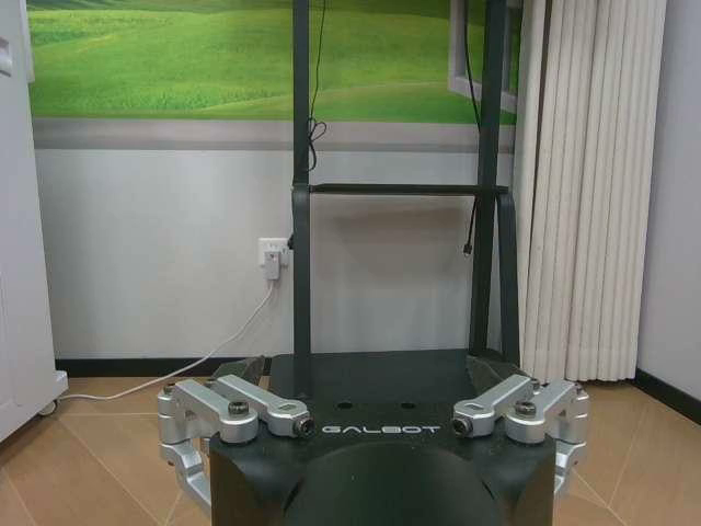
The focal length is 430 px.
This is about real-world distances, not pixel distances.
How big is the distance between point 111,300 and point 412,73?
1.125 m

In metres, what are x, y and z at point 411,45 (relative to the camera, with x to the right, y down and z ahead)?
(0.193, -0.640, 1.233)

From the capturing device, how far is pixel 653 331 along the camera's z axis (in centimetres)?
123.3

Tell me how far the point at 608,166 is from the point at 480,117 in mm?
377

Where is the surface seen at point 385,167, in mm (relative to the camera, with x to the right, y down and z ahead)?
(121, -298, 1285)

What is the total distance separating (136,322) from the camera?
1.309 meters

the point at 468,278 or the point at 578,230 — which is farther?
the point at 468,278

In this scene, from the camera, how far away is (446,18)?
1228mm

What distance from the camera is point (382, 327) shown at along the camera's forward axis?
4.470ft

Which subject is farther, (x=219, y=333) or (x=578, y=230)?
(x=219, y=333)

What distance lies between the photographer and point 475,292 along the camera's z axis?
1.248m

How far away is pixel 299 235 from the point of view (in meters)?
1.019

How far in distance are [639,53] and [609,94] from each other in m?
0.128

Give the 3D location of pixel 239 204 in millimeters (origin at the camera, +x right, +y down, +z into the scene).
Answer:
(-312, -184, 1272)

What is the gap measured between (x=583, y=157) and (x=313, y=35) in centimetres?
82.8

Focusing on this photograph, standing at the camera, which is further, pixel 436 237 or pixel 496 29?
pixel 436 237

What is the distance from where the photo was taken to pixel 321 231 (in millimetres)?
1303

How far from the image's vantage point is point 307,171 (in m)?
1.130

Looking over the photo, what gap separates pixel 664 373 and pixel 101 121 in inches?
68.80

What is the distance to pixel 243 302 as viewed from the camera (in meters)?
1.319

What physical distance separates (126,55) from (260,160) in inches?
18.18
